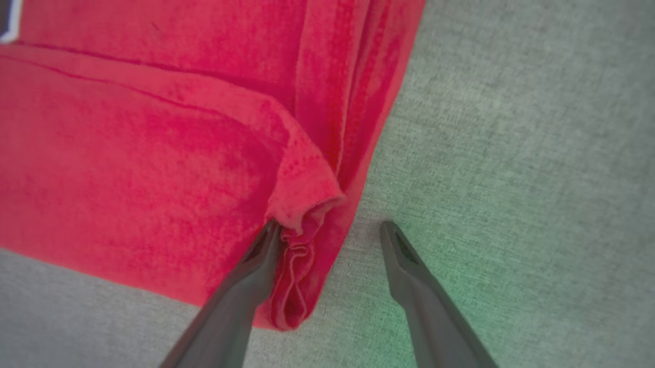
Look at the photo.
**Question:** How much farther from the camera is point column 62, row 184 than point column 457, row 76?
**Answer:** Approximately 0.9 inches.

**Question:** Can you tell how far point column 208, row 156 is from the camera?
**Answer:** It's roughly 3.7 inches from the lens.

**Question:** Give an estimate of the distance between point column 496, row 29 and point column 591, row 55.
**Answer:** Just about 1.2 inches.

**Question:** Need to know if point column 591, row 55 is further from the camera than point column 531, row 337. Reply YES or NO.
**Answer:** NO

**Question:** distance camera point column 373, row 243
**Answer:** Point column 373, row 243 sits about 3.7 inches away.

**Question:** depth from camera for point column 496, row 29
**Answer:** That's 3.0 inches.

